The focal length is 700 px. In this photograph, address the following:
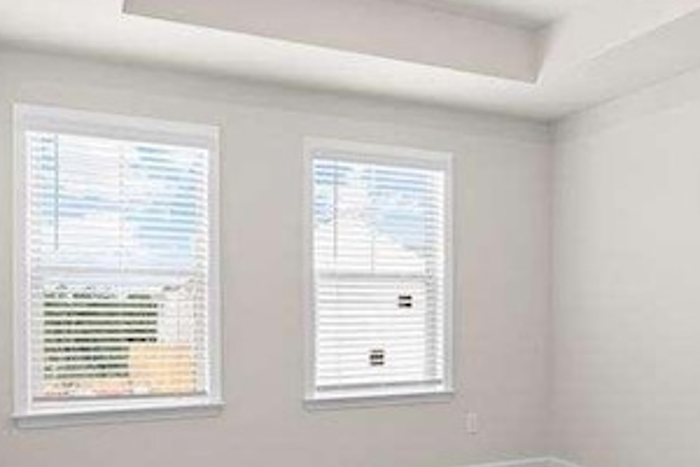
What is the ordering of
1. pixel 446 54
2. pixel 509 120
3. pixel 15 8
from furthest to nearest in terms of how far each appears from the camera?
pixel 509 120
pixel 446 54
pixel 15 8

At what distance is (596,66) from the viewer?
3803mm

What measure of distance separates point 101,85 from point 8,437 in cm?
185

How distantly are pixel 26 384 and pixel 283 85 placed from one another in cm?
212

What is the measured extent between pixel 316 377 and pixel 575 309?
1.80 m

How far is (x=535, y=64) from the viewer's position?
4.07 meters

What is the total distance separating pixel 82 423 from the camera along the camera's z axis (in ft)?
11.9

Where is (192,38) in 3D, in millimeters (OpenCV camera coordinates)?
(-735, -907, 3505)

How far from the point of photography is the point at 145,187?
3901mm

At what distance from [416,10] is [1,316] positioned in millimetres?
2621

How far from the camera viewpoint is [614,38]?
3520 mm

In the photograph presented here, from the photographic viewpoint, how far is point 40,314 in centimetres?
365

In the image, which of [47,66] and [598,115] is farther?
[598,115]

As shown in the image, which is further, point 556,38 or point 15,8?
point 556,38

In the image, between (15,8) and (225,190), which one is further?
(225,190)

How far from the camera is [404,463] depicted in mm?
4293

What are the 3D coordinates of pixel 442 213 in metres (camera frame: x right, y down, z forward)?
(0.62, -0.12, 4.59)

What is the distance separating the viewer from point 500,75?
13.1 feet

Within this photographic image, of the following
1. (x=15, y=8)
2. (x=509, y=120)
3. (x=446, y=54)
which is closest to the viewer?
(x=15, y=8)

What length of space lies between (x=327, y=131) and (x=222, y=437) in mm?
1886

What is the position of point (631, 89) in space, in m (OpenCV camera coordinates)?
(1.69, -0.84, 4.18)

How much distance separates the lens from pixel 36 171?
370 centimetres

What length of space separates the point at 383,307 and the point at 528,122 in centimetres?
166
